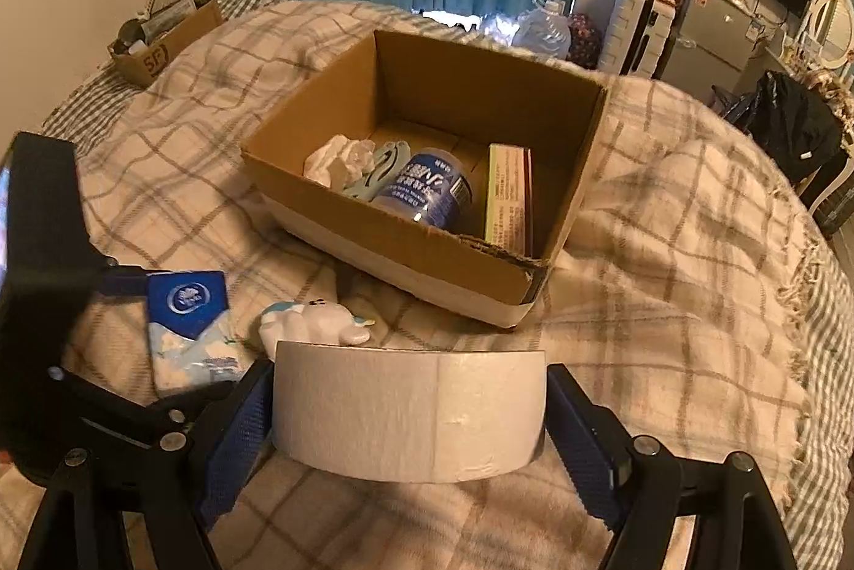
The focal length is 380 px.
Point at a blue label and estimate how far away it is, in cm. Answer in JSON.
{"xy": [429, 184], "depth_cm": 27.6}
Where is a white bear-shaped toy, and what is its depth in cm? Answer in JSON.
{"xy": [317, 321], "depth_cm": 22.7}
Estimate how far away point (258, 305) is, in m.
0.247
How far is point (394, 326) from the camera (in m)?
0.270
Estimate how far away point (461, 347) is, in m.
0.258
